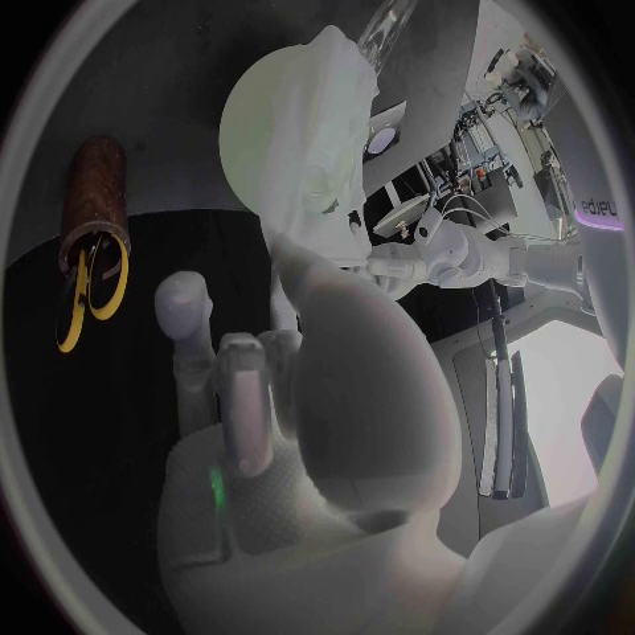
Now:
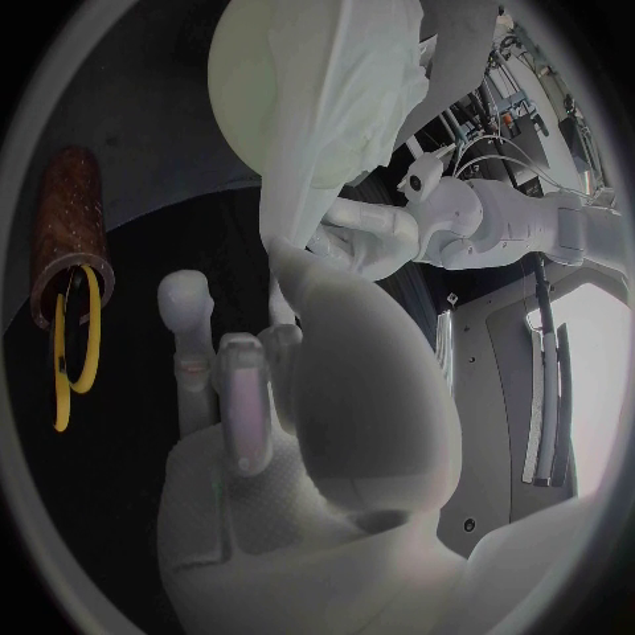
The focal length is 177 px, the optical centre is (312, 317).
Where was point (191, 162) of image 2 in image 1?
[194, 180]
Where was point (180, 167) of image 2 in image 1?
[185, 183]
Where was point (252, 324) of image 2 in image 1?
hidden
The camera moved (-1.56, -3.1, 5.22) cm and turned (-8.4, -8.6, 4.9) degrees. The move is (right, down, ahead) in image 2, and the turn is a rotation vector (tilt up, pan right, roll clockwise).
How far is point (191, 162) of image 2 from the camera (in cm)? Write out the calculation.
In image 1: (194, 180)
Lens distortion: too large to triangulate
Estimated depth ≈ 16.3 cm
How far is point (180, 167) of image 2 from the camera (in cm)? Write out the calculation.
In image 1: (185, 183)
Lens distortion: too large to triangulate
Estimated depth ≈ 15.8 cm
